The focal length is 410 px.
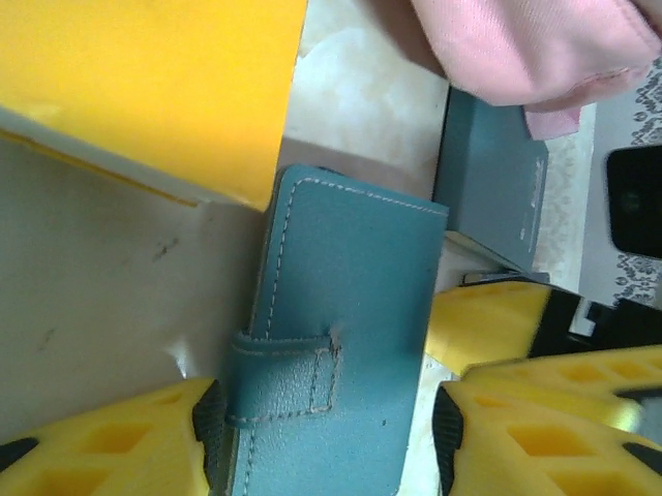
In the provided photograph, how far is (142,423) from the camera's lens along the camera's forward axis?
0.233ft

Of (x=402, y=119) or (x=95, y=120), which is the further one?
(x=402, y=119)

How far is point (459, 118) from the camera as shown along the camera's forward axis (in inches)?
7.13

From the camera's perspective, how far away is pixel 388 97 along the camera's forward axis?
0.489 ft

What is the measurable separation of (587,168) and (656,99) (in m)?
0.168

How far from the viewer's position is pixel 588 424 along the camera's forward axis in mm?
70

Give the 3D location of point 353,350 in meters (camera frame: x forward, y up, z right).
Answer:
(0.110, -0.028, 0.007)

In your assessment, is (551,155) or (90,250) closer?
(90,250)

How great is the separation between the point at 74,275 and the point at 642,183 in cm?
18.7

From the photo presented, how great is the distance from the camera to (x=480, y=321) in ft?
0.595

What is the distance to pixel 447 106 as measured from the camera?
185 mm

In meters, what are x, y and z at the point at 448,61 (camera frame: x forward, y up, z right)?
(0.129, 0.060, 0.039)

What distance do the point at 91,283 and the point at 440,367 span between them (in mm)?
176

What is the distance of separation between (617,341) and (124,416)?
0.177 metres

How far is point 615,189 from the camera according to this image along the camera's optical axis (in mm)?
162

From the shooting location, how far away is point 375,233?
113 millimetres

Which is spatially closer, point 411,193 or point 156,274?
point 156,274

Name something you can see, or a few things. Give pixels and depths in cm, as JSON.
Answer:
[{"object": "blue-grey book", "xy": [491, 187], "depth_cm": 20.5}, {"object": "yellow book", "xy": [145, 83], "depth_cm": 5.5}]
